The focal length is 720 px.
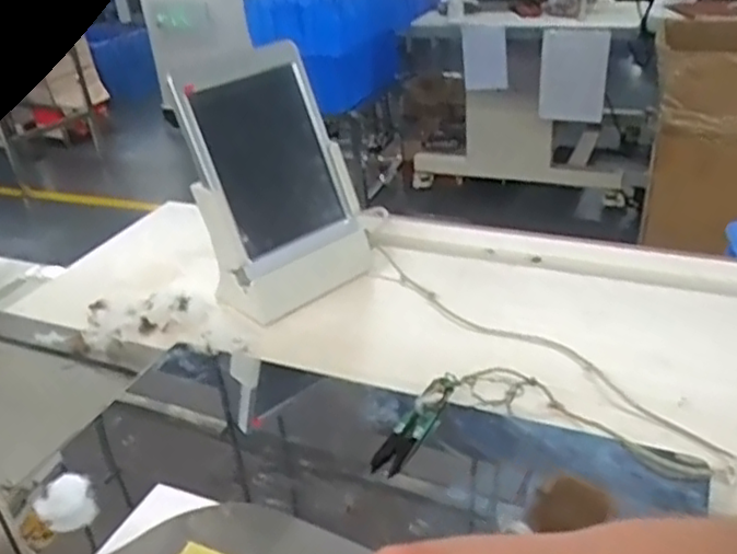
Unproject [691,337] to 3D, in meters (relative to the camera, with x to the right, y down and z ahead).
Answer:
(0.290, 0.055, 0.643)

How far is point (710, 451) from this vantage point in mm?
522

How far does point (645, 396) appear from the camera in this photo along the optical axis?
1.885ft

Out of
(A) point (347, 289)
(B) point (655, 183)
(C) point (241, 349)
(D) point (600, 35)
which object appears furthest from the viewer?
(D) point (600, 35)

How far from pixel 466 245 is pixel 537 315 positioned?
0.165 metres

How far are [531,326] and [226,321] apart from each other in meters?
0.301

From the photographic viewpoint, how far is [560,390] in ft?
1.945

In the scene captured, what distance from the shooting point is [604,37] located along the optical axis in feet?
7.744

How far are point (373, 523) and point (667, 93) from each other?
173.7 cm

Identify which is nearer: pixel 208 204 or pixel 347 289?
pixel 208 204

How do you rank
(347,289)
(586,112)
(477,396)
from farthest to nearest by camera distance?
(586,112) → (347,289) → (477,396)

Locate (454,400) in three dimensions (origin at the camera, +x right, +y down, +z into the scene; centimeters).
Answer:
(6.9, 9.9, 57.7)

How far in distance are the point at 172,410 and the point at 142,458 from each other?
2.42 inches

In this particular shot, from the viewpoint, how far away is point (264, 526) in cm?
47.4

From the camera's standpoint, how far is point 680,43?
201.7 cm

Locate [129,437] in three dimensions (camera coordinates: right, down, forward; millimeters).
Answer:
(-187, 126, 561)

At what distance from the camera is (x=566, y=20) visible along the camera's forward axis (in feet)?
7.920

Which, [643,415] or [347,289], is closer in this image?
[643,415]

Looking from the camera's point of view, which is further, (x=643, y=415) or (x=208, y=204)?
(x=208, y=204)

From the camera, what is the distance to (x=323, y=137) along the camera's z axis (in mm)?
747

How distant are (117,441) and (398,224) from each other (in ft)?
1.360

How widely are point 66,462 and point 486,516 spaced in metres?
0.317

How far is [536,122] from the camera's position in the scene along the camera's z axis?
2.569 meters
